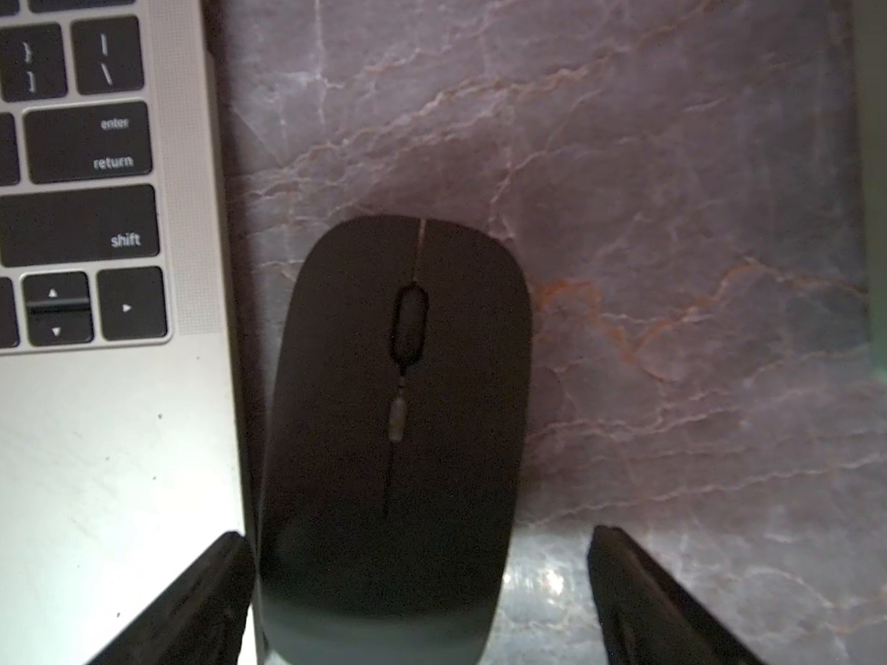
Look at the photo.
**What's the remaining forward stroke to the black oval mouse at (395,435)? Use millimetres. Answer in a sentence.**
The black oval mouse at (395,435) lies ahead of the gripper tips, along the gripper axis, by 9 millimetres.

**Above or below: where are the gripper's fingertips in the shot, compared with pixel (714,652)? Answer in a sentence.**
The gripper's fingertips appear above pixel (714,652) in the shot.

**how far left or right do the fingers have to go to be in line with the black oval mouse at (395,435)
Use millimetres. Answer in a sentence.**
The horizontal offset in the image from the tool tip to the black oval mouse at (395,435) is 5 millimetres to the left.

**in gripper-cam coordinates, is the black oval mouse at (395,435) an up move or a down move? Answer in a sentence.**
In the wrist camera frame, the gripper points at the black oval mouse at (395,435) by going up.

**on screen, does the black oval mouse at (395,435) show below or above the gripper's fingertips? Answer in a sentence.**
In the picture, the black oval mouse at (395,435) is above the gripper's fingertips.

